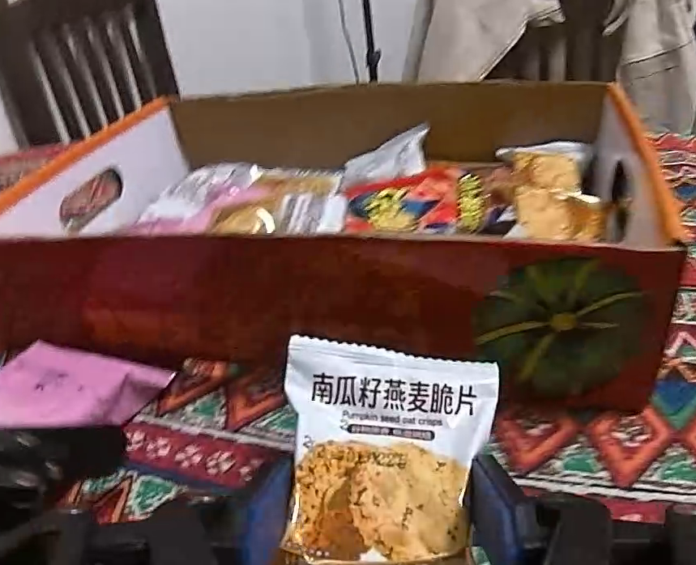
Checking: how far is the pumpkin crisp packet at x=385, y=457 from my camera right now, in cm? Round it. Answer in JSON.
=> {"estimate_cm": 13}
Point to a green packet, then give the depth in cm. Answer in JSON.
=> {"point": null, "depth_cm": null}
